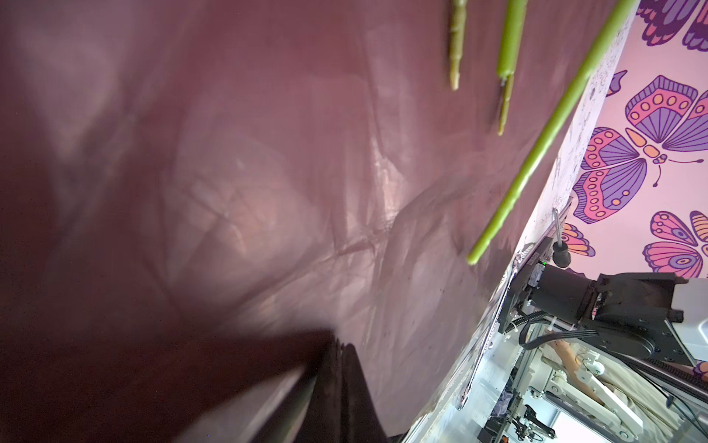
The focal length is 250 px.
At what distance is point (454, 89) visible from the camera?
0.085 meters

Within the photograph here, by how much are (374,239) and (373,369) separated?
0.074 metres

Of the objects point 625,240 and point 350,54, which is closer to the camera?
point 350,54

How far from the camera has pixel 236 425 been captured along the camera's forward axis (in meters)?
0.073

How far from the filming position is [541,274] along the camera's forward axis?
355 mm

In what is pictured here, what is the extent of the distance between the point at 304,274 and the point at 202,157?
39 mm

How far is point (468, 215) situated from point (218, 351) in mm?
129

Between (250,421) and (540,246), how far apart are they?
1.522 ft

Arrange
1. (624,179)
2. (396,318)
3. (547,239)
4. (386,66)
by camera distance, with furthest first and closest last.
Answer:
1. (624,179)
2. (547,239)
3. (396,318)
4. (386,66)

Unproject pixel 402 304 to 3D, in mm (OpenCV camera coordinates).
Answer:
(31, 40, 121)

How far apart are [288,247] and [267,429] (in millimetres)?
62

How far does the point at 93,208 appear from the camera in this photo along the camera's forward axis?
1.56 inches

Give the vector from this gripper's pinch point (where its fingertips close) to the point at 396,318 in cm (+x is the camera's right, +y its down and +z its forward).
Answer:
(2.9, -0.4, 2.9)

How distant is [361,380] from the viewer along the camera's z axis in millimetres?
75

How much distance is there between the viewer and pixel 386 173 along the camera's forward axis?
0.260 ft

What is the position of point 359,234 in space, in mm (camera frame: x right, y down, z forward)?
(6, 6, 82)

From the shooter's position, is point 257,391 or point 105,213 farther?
point 257,391

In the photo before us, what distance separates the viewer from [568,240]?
57.4 centimetres

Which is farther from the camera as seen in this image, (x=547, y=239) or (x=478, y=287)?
(x=547, y=239)

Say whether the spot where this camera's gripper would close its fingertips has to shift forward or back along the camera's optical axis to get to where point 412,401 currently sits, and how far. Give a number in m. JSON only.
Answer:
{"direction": "forward", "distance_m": 0.091}

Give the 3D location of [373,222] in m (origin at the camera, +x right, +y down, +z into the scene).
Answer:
(0.011, 0.002, 0.084)

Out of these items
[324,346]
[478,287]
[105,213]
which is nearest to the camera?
[105,213]

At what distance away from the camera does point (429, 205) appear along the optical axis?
0.339ft

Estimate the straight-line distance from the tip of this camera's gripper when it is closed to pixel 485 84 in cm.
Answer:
11.5

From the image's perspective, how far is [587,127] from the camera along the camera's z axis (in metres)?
0.393

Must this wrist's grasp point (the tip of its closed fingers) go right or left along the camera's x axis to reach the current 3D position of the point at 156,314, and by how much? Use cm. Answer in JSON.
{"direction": "left", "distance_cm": 3.5}

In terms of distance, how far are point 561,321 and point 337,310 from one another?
433 mm
